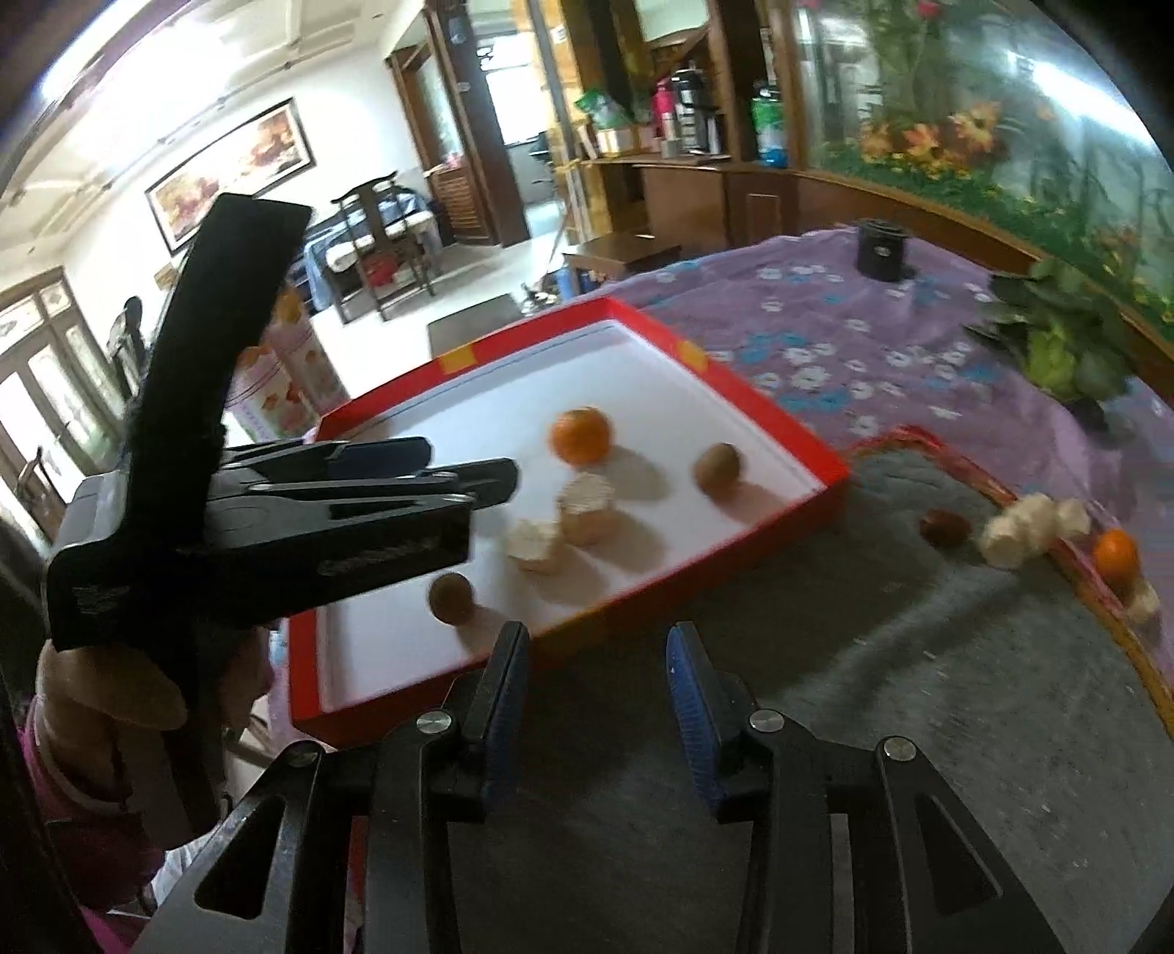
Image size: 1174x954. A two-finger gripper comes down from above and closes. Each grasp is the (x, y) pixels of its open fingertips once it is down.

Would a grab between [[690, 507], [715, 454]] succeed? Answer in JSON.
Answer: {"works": true}

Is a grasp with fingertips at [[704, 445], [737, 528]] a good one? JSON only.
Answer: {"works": true}

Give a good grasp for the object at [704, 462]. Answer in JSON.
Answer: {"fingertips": [[673, 493], [762, 479]]}

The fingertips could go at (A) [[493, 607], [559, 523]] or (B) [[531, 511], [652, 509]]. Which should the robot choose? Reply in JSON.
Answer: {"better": "B", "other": "finger_hits_object"}

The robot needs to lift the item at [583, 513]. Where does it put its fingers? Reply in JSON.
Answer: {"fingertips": [[540, 507], [596, 566]]}

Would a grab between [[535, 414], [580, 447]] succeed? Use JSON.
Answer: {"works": false, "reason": "finger_hits_object"}

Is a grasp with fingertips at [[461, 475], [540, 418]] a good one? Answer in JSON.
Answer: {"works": false, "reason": "misses"}

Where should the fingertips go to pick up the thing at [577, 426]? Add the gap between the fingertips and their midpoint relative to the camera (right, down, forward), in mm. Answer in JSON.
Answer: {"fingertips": [[512, 457], [659, 438]], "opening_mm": 80, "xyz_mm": [-4, -40, 240]}

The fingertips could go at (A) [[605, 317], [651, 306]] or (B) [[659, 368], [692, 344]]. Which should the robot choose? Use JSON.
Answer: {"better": "B", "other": "off_balance"}

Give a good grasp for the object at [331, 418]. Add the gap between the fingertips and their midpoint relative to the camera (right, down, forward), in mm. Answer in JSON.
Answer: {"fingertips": [[732, 511], [799, 598]], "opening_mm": 51, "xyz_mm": [73, 13, 181]}

